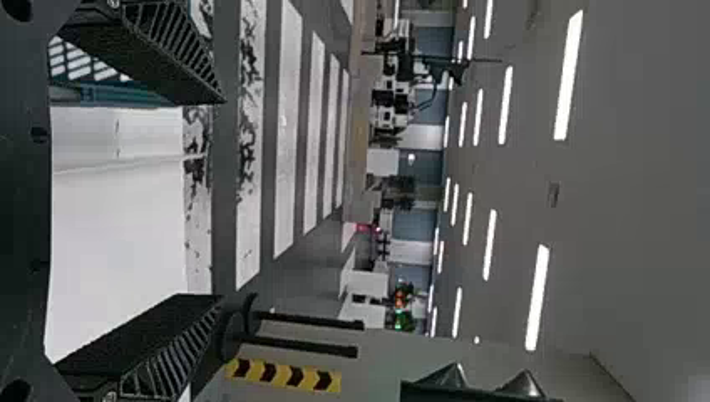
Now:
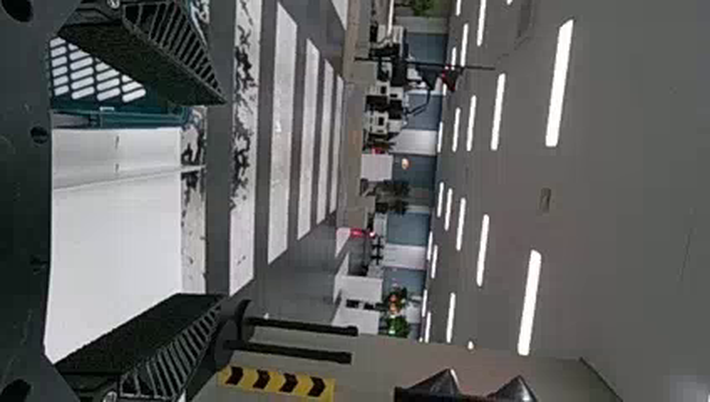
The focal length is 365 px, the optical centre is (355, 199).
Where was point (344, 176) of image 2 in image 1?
[349, 171]
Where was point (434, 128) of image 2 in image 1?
[440, 122]
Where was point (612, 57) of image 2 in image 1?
[623, 48]
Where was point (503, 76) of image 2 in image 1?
[510, 68]
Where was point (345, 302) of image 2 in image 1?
[351, 297]
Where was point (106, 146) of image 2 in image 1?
[105, 129]
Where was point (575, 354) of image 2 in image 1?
[584, 349]
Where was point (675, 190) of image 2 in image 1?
[689, 183]
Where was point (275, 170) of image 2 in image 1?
[281, 164]
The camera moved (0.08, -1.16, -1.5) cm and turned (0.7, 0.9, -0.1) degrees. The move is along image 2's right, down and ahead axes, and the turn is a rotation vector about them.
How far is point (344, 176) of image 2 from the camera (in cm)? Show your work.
Same point in image 1: (349, 171)
Lens distortion: small
Without the rotation = (349, 171) rotated by (-0.7, -0.9, 0.1) degrees = (343, 175)
Parallax in x = 343 - 344 = -1 px, too small to triangulate
Estimated depth ≈ 693.9 cm
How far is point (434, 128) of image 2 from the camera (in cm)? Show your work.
Same point in image 1: (440, 122)
Lens distortion: small
Without the rotation = (440, 122) rotated by (-0.7, -0.9, 0.1) degrees = (434, 127)
Parallax in y = 127 - 128 = -1 px, too small to triangulate
Estimated depth ≈ 1409.2 cm
